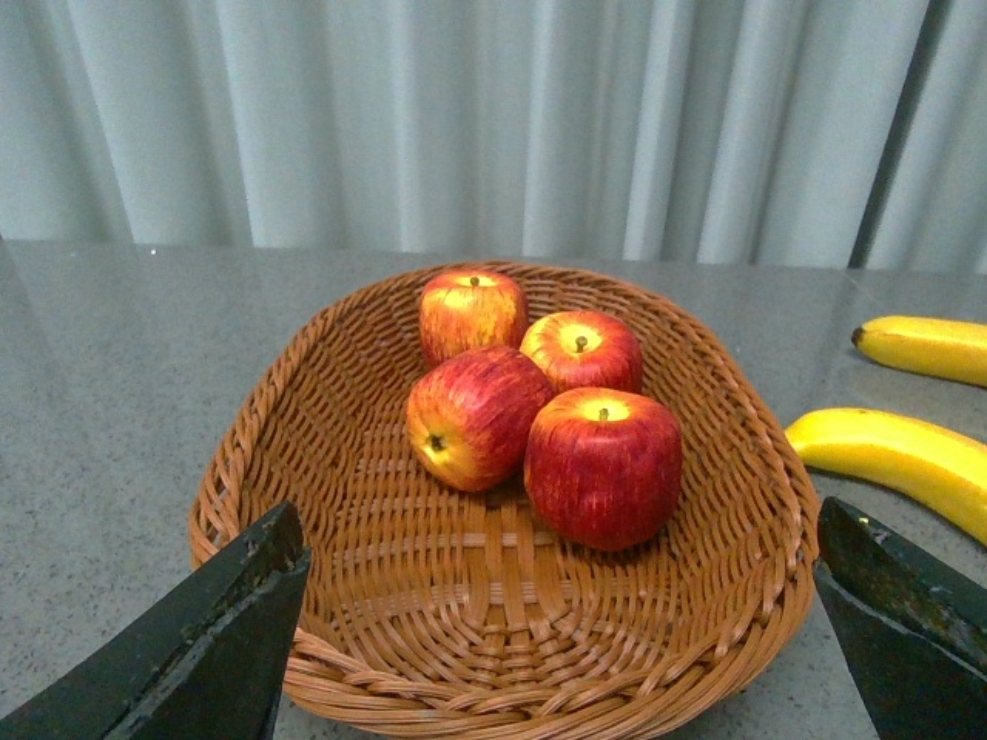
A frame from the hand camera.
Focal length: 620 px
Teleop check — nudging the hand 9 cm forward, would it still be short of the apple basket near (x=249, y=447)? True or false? True.
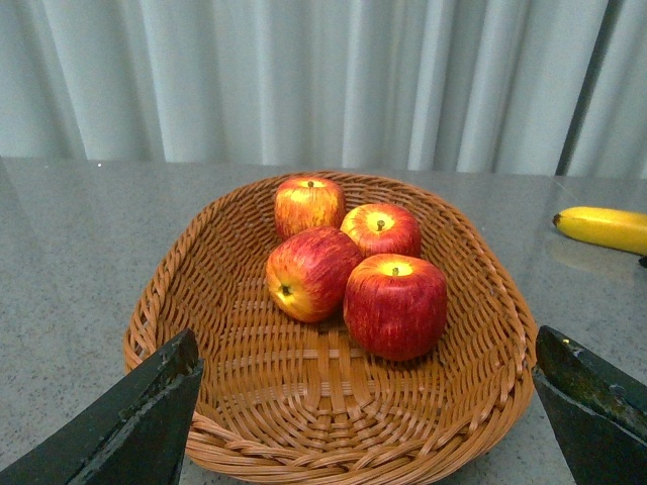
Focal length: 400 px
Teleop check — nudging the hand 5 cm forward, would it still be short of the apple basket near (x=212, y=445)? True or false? False.
